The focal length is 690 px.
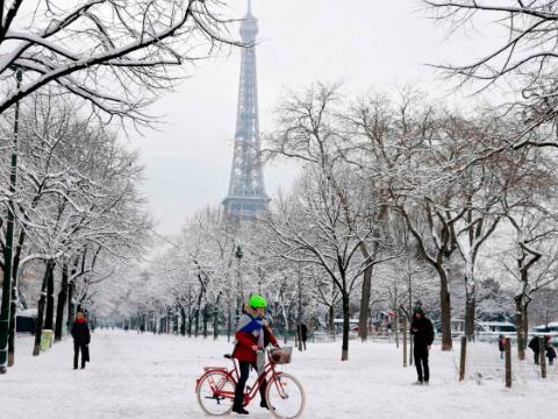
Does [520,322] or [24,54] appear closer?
[24,54]

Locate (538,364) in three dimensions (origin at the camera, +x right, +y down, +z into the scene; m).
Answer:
(7.68, 4.59, 20.63)

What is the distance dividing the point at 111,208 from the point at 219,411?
1879cm

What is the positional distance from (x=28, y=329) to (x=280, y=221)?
2467cm

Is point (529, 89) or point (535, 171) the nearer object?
point (529, 89)

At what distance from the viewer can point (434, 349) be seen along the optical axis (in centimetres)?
3176

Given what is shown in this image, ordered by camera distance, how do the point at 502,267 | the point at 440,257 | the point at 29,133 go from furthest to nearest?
the point at 502,267 > the point at 440,257 > the point at 29,133

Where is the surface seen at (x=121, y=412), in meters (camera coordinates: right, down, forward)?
(-2.47, 3.18, 10.74)

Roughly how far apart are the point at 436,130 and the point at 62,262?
1789 centimetres

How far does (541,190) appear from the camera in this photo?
27389mm

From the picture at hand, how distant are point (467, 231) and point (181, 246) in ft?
122

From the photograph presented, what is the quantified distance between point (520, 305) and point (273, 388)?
19.4 metres

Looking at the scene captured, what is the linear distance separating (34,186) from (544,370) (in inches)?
618

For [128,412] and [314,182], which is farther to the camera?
[314,182]

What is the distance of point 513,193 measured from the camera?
29.0 meters

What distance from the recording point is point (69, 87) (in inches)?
365

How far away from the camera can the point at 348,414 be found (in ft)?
35.2

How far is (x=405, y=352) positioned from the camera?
2163 cm

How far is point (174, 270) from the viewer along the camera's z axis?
66.9 m

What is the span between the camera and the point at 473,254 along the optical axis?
3109 cm

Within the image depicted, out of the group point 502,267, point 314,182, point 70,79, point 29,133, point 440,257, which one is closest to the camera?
point 70,79

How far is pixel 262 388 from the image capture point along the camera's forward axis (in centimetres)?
1011

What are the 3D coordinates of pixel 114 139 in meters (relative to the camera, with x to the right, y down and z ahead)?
(-7.54, -3.22, 31.38)
